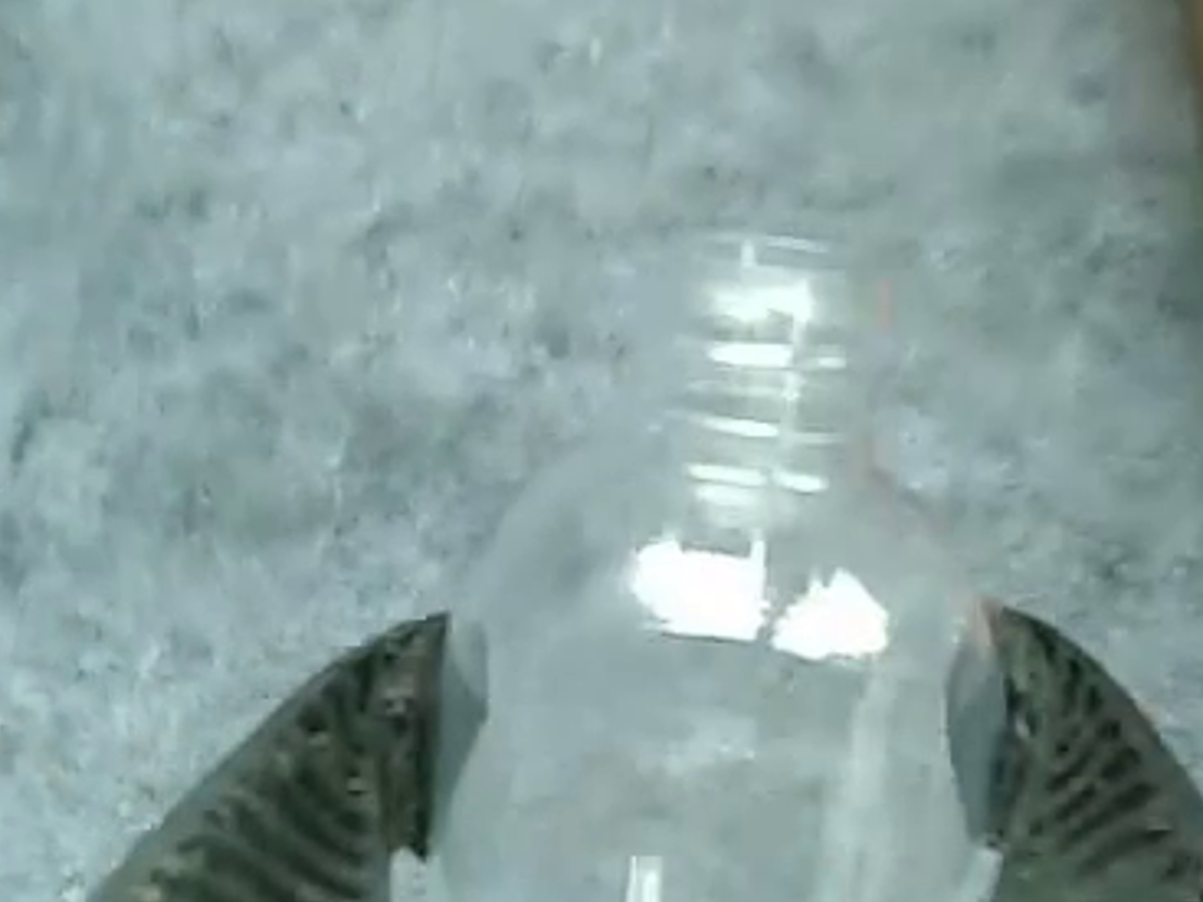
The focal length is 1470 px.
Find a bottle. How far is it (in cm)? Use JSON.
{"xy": [712, 769], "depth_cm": 10.9}
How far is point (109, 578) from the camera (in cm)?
22.0
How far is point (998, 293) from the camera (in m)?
0.23
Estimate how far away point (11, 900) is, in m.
0.21
